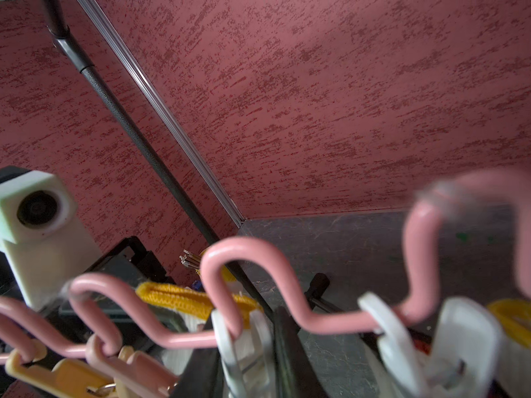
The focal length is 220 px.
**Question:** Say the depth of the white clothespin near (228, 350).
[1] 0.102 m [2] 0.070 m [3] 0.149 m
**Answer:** [2] 0.070 m

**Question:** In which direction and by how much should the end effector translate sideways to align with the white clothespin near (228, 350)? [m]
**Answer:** Left: 0.007 m.

